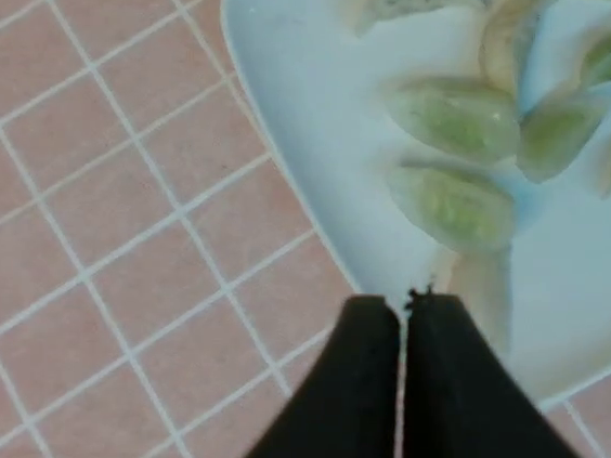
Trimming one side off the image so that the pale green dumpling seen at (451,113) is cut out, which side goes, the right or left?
Right.
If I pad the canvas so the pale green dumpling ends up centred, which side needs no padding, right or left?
Left.
